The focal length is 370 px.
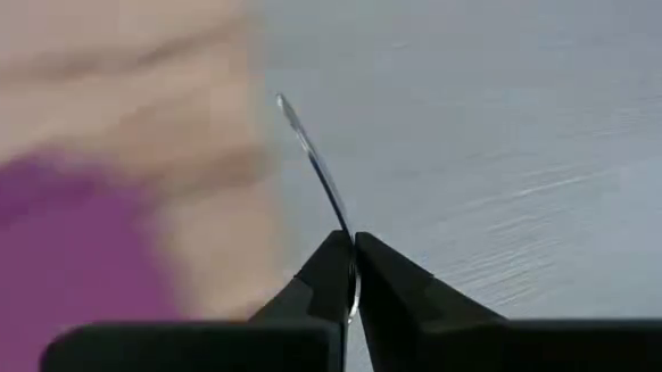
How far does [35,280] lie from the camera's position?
0.172 m

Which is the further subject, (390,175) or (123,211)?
(390,175)

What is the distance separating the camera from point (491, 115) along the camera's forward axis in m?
0.250

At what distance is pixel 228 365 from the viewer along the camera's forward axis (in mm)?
35

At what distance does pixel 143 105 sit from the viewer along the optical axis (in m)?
0.176

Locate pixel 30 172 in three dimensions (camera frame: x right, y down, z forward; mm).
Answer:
(-138, -6, 164)

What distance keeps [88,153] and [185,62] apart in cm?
6.4

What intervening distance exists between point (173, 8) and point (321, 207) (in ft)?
0.420

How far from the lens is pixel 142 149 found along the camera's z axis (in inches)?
7.05

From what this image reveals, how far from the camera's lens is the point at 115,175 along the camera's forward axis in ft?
0.579

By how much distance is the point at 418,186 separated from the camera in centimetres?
24.0

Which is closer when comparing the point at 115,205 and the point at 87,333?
the point at 87,333

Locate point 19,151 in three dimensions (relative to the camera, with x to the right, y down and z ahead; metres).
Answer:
(-0.140, -0.015, 0.161)

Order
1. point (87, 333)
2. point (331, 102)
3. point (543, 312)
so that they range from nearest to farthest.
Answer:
point (87, 333)
point (331, 102)
point (543, 312)

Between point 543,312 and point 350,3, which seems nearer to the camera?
point 350,3

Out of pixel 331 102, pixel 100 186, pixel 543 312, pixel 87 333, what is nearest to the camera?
pixel 87 333

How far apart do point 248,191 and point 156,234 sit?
52 mm

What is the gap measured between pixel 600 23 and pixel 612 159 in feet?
0.353

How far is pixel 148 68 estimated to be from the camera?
17.3 cm

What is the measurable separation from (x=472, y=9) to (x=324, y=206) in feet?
0.502

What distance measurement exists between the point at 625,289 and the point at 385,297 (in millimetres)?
382

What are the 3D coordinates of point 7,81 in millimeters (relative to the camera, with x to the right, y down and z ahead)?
(-141, -45, 155)

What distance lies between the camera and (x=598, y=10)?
26.6 centimetres
